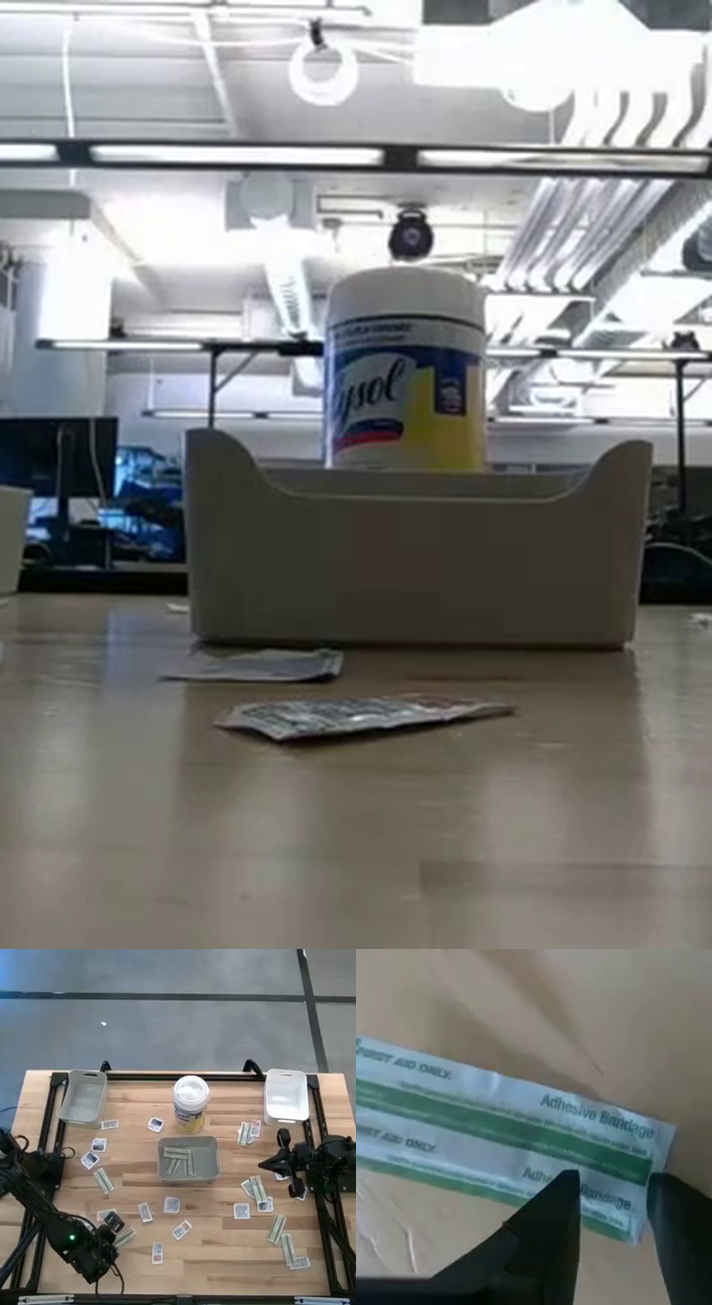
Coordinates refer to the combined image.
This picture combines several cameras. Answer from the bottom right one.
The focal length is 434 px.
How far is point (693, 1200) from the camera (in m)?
0.088
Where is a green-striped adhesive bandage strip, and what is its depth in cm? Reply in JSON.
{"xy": [476, 1125], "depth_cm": 10.5}
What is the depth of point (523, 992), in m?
0.097
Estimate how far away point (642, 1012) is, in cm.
9.2
